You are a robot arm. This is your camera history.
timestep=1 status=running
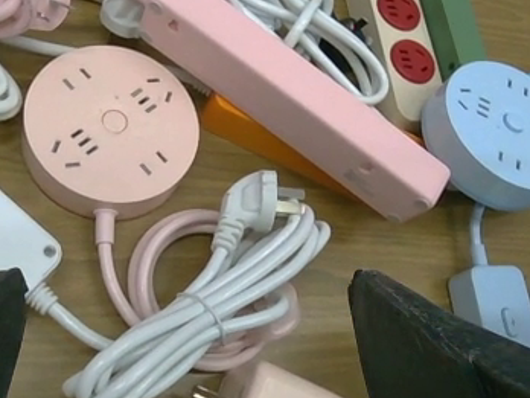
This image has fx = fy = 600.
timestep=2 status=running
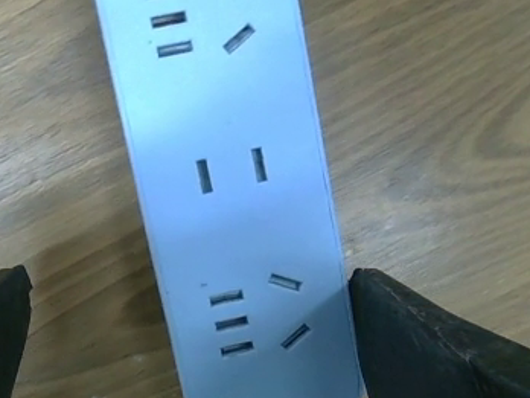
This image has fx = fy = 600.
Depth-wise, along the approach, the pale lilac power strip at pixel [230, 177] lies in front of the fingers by 0.8 centimeters.
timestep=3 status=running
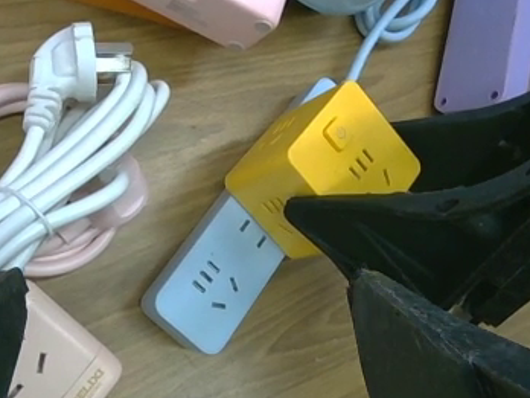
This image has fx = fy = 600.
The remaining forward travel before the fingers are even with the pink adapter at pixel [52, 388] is 1.0 centimeters.
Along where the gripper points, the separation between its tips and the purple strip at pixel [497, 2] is 28.4 centimeters.
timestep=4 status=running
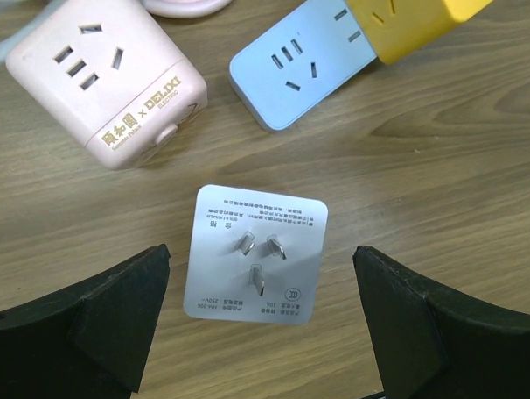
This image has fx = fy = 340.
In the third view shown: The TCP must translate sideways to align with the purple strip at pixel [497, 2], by 20.1 centimeters right.
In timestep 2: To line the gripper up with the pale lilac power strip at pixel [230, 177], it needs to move 1.0 centimeters right.
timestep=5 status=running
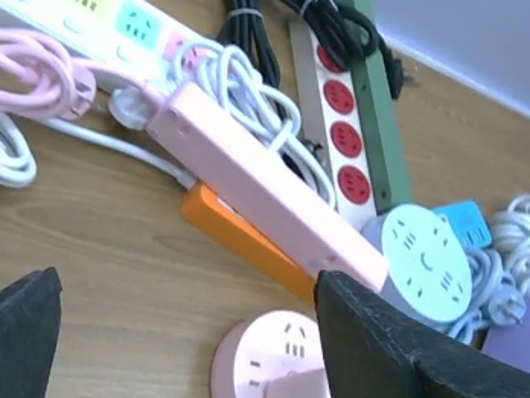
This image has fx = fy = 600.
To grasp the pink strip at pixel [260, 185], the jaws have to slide right.
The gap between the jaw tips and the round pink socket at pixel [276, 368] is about 26.7 centimeters.
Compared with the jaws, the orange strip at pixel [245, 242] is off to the right.
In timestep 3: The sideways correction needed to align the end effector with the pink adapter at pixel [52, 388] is 5.4 centimeters left.
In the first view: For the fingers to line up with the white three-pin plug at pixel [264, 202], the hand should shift 3.4 centimeters right.
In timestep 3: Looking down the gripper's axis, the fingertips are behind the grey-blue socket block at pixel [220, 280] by 8.1 centimeters.
